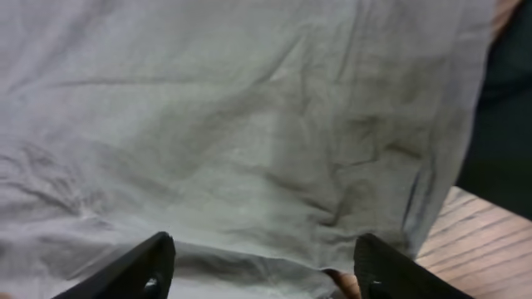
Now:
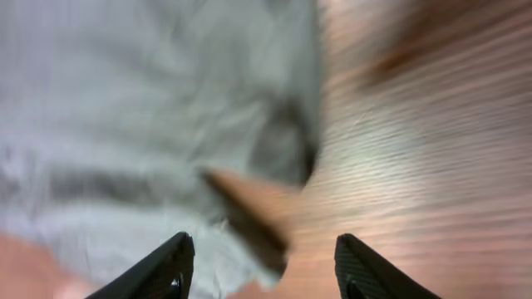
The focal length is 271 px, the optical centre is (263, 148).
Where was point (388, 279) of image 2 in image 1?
on the gripper
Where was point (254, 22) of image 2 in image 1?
[236, 136]
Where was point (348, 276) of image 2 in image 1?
on the gripper
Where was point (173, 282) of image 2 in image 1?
on the gripper
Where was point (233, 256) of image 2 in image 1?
out of view
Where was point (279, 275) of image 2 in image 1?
out of view
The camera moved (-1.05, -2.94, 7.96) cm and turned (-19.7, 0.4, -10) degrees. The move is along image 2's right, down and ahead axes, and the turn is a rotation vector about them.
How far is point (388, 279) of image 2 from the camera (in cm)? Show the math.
Same point in image 1: it moves with the camera, so can't triangulate
Depth ≈ 6.0 cm
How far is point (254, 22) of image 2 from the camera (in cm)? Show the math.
Same point in image 1: (236, 136)
Lens distortion: small
With the camera's turn undone = (236, 136) rotated by (19.7, -0.4, 10) degrees = (243, 32)
Disparity in x = 243 - 254 = -11 px
Pixels from centre = 243 - 263 = -20 px
Depth = (focal length · move right - pixels from centre · move ahead) / disparity = (271 · (-1.05) - (-20) · 7.96) / (-11) = (-284.55 - (-159.2)) / (-11) = -125.35 / (-11) = 11.4 cm
